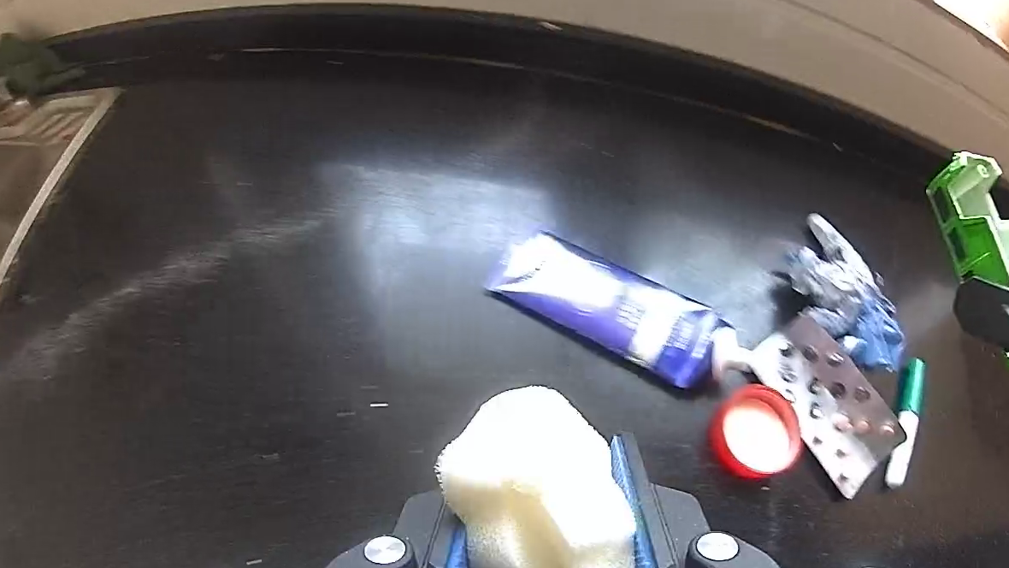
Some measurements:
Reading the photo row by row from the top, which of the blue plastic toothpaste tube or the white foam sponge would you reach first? the blue plastic toothpaste tube
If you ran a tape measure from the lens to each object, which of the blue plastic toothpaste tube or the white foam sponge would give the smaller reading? the white foam sponge
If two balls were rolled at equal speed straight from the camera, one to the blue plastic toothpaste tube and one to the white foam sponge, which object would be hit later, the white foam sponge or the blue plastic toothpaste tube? the blue plastic toothpaste tube
